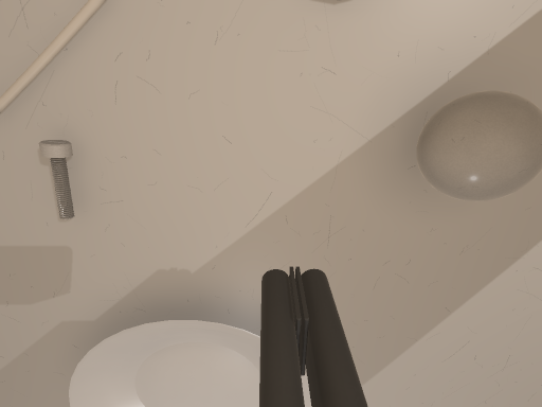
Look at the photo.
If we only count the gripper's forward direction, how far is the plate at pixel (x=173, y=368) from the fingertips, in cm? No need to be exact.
8 centimetres along the approach axis.
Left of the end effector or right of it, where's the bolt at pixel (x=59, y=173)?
It's left for the bolt at pixel (x=59, y=173).
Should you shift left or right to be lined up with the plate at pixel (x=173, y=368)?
Left, that's it.
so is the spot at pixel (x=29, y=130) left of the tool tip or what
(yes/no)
Yes
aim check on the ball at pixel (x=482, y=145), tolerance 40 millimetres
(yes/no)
No
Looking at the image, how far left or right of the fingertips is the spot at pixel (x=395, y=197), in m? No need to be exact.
0.08 metres right, approximately.
